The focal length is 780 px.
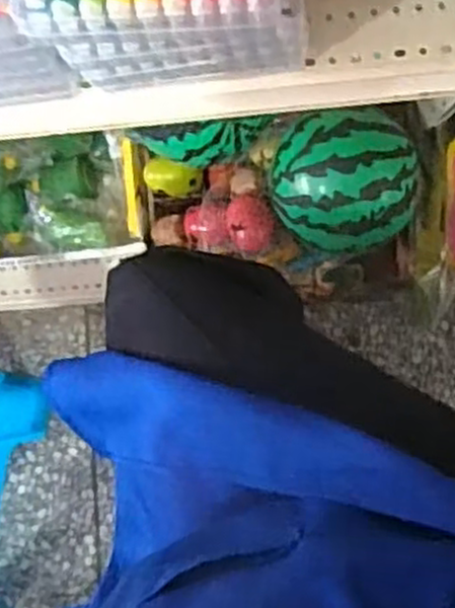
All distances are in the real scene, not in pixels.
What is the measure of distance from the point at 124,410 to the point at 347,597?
307mm

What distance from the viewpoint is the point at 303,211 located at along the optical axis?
77.1cm

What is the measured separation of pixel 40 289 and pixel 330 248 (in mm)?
402

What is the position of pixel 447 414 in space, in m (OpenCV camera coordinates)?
(0.152, 0.077, 0.525)

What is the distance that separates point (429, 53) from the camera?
516mm

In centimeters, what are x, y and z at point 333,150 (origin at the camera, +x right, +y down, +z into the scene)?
(10.3, -14.6, 74.6)

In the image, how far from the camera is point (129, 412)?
23.59 inches

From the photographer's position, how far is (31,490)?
110.2 centimetres

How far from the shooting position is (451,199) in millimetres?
836

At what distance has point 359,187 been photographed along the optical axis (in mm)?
742

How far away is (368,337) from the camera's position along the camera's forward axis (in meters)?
1.068

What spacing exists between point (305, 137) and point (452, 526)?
473 mm

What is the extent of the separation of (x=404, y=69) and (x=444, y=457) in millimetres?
262

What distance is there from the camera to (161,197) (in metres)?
0.930

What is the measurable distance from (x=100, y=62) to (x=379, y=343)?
0.688 m

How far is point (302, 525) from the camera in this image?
0.410 m

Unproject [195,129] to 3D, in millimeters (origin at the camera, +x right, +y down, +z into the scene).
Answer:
(-31, -173, 788)

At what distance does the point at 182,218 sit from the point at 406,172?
266 mm
